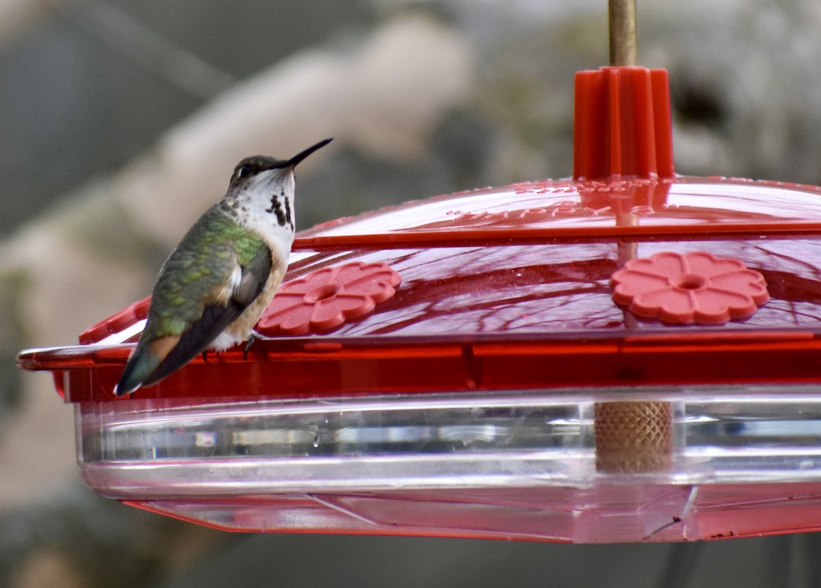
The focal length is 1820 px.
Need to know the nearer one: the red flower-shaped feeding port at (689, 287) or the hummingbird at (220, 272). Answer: In this photo, of the red flower-shaped feeding port at (689, 287) and the hummingbird at (220, 272), the one closer to the camera is the red flower-shaped feeding port.
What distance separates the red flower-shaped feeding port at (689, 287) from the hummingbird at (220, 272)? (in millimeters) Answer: The straight-line distance between the red flower-shaped feeding port at (689, 287) and the hummingbird at (220, 272) is 131 millimeters.
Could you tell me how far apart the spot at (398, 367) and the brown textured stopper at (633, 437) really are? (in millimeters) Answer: A straight line from the spot at (398, 367) to the brown textured stopper at (633, 437) would be 73 millimeters long.
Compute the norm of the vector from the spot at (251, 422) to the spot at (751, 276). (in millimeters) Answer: In the real scene, the spot at (251, 422) and the spot at (751, 276) are separated by 121 millimeters, point to point.
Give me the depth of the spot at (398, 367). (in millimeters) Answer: The depth of the spot at (398, 367) is 393 millimeters.
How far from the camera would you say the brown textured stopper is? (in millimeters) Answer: Measured from the camera, the brown textured stopper is 436 millimeters away.
